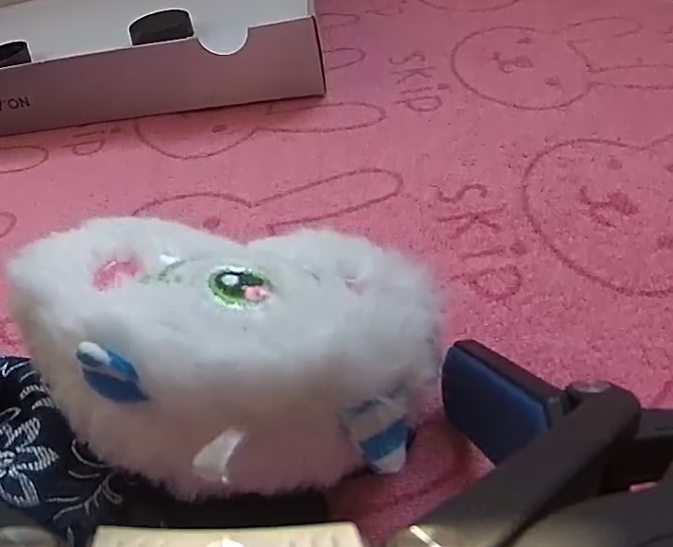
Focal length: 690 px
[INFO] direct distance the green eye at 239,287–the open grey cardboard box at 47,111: 21.0 cm
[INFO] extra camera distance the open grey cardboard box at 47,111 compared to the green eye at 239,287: 16.4 cm
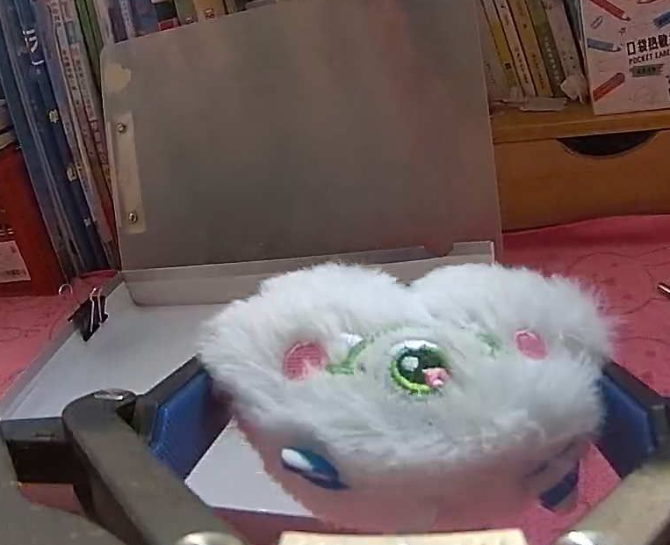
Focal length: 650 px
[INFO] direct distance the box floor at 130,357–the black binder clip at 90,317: 4.8 cm
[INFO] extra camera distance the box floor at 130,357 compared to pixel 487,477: 35.5 cm
